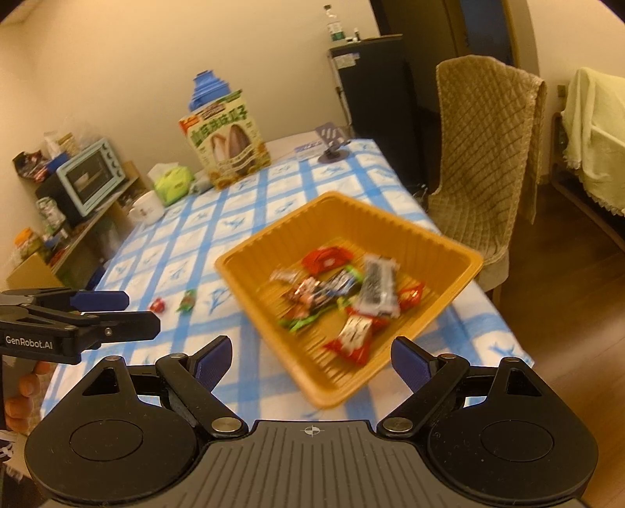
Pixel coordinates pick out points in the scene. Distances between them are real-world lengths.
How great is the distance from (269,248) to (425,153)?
103.1 centimetres

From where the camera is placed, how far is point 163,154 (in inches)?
54.99

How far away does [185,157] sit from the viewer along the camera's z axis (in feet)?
4.69

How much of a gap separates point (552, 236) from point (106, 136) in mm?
2584

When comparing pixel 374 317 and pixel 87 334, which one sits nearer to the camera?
pixel 87 334

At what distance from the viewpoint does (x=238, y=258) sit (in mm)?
402

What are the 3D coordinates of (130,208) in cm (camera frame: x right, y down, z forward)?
(-98.2, -33.7, 134.5)

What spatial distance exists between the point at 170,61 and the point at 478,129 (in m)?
1.40

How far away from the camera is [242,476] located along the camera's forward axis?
0.04 metres

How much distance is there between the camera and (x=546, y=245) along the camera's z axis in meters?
1.19

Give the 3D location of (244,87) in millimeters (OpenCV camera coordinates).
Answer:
(-326, -892, 1206)

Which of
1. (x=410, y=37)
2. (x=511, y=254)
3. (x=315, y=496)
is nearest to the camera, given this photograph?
(x=315, y=496)

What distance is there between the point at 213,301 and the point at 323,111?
1234 millimetres

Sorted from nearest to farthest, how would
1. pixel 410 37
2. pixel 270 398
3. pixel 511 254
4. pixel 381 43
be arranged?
1. pixel 270 398
2. pixel 381 43
3. pixel 511 254
4. pixel 410 37

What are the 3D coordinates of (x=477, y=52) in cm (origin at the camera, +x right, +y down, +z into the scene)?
(152.1, -199.4, 179.1)

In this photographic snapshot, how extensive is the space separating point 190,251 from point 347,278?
1.235ft

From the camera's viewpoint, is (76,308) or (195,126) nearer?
(76,308)

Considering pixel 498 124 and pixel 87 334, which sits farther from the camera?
pixel 498 124

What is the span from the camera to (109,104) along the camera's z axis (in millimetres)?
1132

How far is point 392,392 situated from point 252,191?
1.983ft

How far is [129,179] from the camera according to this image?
1.42 meters

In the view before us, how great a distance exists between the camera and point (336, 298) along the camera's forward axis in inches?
13.78

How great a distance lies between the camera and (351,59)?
89.9cm
